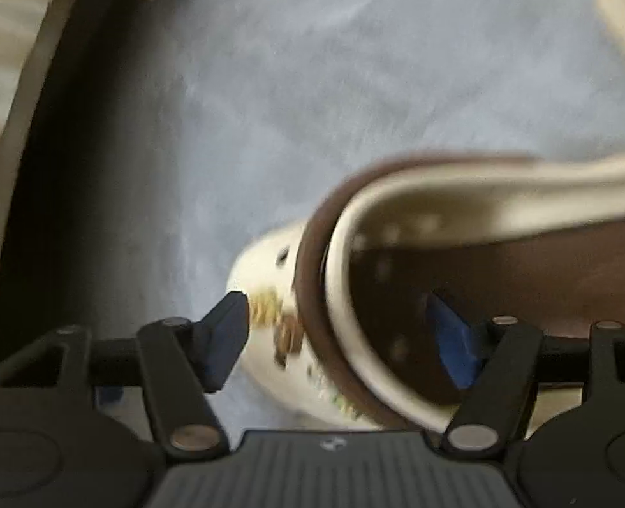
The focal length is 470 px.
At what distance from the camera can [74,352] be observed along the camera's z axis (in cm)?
8.2

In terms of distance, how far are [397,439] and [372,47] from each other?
340mm

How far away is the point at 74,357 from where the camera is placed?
0.081m

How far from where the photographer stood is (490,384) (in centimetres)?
7.3

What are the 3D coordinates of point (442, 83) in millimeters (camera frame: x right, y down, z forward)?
(85, -110, 285)

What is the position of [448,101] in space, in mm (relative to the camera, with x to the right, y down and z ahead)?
(86, -95, 279)

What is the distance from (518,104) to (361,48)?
0.161 metres

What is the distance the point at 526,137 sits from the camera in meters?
0.234

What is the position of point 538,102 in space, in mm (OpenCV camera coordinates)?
(125, -82, 230)

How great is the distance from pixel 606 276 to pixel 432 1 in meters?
0.252

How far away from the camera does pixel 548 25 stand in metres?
0.229

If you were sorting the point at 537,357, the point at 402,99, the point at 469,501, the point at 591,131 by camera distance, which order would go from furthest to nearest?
the point at 402,99
the point at 591,131
the point at 537,357
the point at 469,501

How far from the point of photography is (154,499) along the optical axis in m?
0.051

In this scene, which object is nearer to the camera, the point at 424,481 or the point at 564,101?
the point at 424,481

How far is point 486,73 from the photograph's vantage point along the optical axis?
0.260 metres

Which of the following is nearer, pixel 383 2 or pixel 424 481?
pixel 424 481

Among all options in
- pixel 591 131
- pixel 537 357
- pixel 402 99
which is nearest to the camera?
pixel 537 357

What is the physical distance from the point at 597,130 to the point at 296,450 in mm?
221

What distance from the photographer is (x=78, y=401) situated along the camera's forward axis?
0.067m

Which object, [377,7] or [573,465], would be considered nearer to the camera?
[573,465]

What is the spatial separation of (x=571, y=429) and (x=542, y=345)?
27mm

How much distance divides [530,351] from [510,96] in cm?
21.1

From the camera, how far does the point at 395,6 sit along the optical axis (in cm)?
33.3
